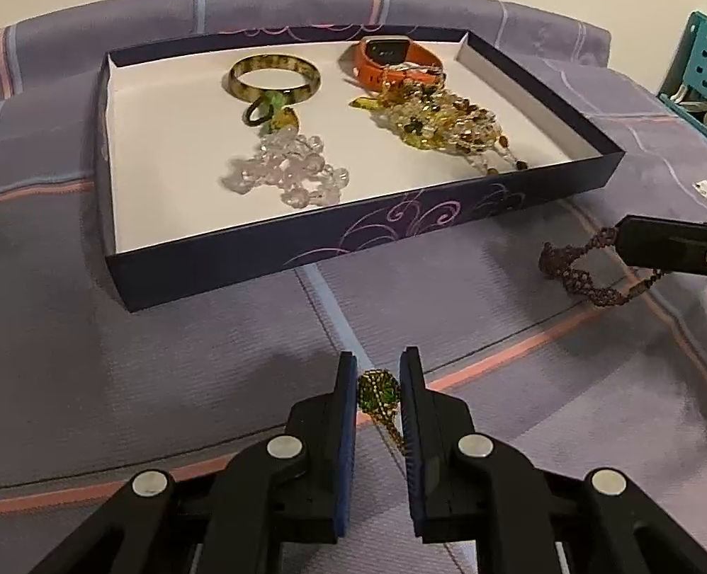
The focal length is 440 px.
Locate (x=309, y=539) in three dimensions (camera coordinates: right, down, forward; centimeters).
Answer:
(-0.9, 4.7, 7.1)

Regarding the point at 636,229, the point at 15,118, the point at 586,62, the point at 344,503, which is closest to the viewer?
the point at 344,503

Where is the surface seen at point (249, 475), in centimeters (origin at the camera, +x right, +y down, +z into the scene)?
(-2.0, 3.5, 7.4)

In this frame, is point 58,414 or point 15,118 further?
point 15,118

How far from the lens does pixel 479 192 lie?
0.194m

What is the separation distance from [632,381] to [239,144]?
0.232 m

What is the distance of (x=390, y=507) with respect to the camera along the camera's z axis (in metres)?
0.126

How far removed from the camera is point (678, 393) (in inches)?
6.48

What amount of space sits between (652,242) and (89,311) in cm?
22.0

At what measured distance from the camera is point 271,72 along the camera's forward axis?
274 mm

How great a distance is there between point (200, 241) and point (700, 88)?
39.21 inches

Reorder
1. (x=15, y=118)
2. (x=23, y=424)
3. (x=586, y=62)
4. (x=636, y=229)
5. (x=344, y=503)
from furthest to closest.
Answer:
(x=586, y=62) > (x=15, y=118) > (x=636, y=229) > (x=23, y=424) > (x=344, y=503)

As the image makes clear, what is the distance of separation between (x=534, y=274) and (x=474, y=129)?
10.5 cm

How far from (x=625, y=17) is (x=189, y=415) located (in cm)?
78.3

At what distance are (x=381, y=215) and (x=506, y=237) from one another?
0.076m

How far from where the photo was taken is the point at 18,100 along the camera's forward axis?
216 millimetres

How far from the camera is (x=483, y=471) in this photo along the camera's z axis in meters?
0.073

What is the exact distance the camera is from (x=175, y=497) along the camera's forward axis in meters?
0.070

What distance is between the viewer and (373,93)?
0.908 ft

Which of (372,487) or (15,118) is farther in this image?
(15,118)

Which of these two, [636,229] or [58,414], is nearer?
[58,414]

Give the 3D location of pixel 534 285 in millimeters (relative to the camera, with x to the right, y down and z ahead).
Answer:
(86, 0, 194)

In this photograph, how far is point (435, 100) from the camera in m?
0.267
